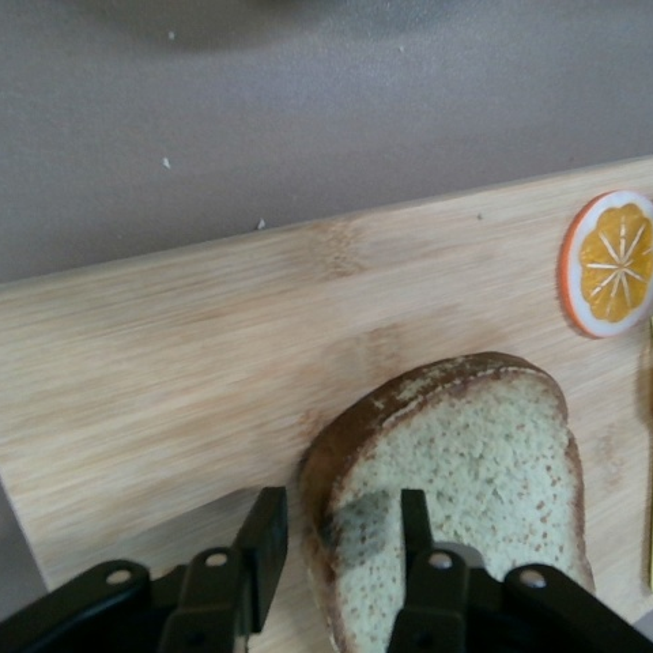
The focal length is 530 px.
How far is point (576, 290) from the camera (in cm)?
20.0
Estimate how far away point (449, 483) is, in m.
0.169
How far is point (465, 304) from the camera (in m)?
0.183
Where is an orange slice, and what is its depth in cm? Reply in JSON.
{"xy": [612, 259], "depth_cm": 20.5}
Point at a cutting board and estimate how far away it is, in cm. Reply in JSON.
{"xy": [143, 391], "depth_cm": 14.0}
